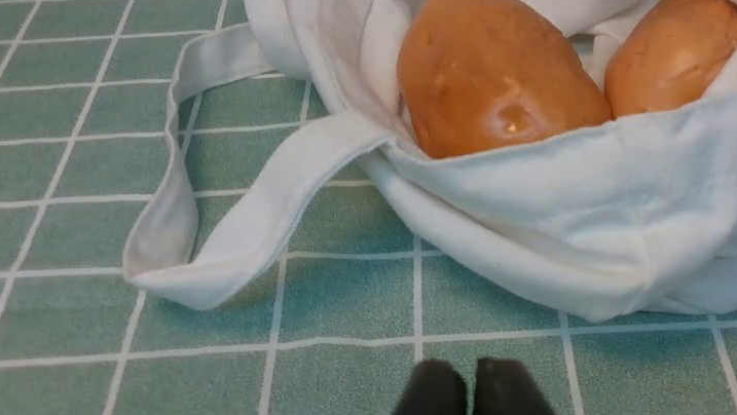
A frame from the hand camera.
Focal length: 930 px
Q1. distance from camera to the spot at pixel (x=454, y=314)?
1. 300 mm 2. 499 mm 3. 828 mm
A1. 1.

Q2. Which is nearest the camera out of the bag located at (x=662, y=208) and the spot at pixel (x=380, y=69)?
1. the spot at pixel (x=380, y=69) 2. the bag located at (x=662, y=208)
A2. 2.

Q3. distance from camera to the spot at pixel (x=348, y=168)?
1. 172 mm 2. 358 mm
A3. 2.

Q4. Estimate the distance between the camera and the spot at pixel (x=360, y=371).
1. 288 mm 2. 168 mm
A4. 1.

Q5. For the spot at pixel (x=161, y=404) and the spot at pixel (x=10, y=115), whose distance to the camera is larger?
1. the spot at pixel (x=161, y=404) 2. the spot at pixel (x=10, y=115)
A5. 2.

